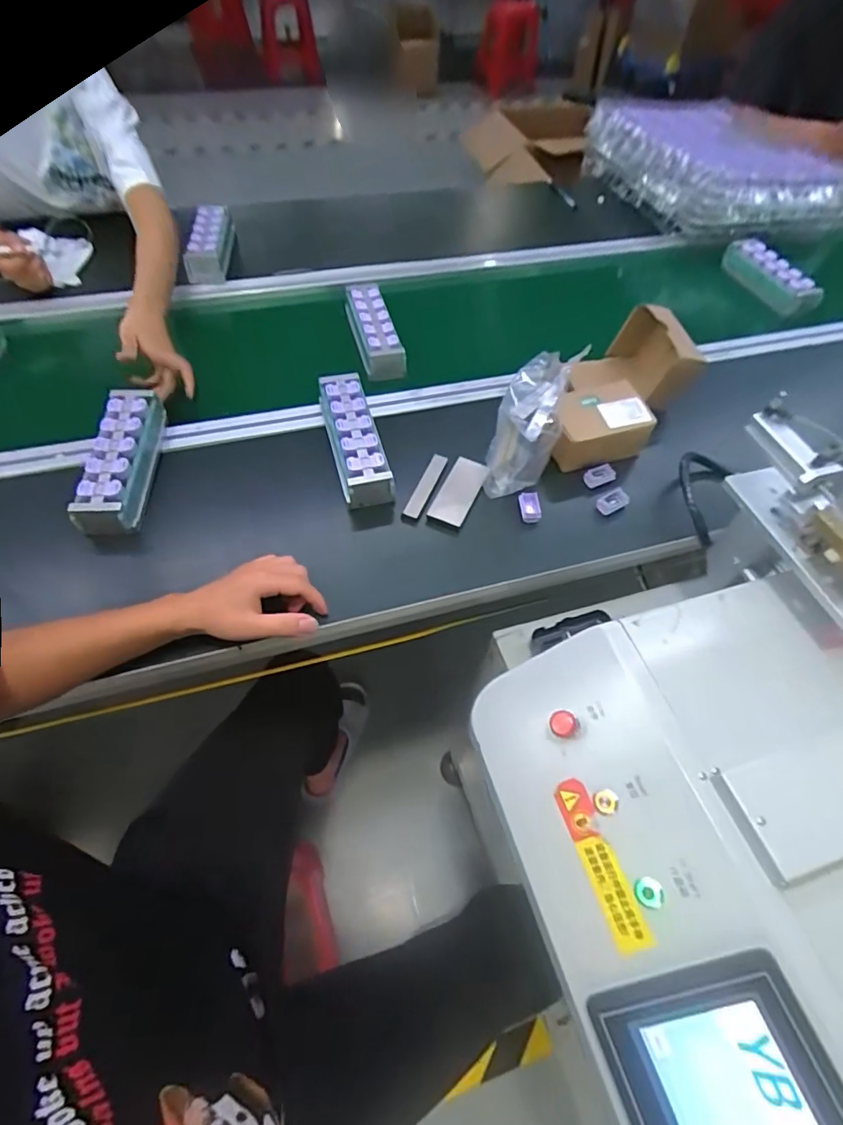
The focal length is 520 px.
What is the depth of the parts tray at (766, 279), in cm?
96.1
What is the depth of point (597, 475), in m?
0.661
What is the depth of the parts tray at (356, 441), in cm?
65.9
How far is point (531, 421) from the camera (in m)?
0.594
